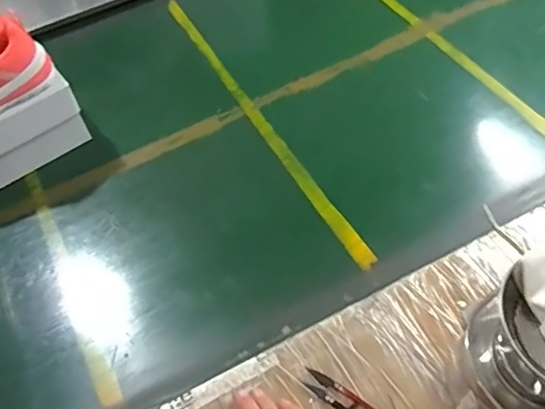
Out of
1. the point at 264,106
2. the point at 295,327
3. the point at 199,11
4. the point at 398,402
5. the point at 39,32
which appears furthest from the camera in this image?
the point at 199,11

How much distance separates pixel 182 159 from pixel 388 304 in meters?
0.377

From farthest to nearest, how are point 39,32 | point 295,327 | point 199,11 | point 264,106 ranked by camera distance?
point 199,11
point 39,32
point 264,106
point 295,327

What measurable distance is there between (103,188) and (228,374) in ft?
1.181

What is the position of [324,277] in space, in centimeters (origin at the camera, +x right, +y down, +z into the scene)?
(6.6, 9.3, 71.1)

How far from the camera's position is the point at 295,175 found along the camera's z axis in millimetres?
820

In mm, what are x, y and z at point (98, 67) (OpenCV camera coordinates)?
(-334, -263, 1069)

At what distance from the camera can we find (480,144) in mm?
826

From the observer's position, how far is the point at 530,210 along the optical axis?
28.96 inches

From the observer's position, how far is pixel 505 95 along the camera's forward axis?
887 millimetres

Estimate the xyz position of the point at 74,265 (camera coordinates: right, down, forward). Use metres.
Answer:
(-0.268, 0.083, 0.756)

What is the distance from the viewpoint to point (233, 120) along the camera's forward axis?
885 mm

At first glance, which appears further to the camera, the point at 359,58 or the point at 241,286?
the point at 359,58

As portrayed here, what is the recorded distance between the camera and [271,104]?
0.909 meters

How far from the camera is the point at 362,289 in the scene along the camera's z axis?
27.51 inches

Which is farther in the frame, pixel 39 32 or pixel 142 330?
pixel 39 32

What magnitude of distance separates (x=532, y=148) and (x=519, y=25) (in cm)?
28.4

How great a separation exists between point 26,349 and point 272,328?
0.306 meters

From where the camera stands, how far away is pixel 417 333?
24.98 inches

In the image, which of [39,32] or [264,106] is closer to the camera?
[264,106]

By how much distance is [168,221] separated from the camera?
30.47 inches

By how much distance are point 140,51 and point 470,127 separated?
2.091ft

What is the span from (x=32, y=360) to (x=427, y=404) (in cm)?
46.5
